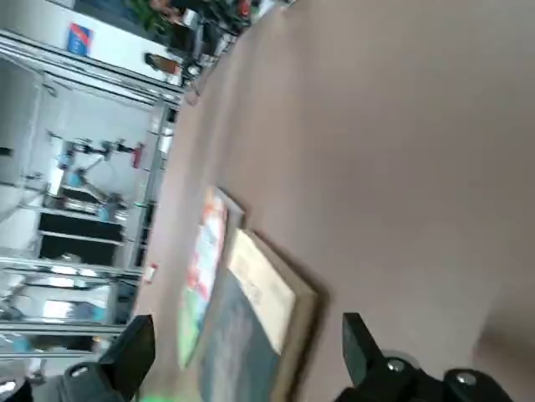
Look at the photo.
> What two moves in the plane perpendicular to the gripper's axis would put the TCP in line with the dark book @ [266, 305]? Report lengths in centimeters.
right by 0.6, then down by 5.0
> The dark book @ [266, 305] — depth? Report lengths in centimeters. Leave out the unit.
28.2
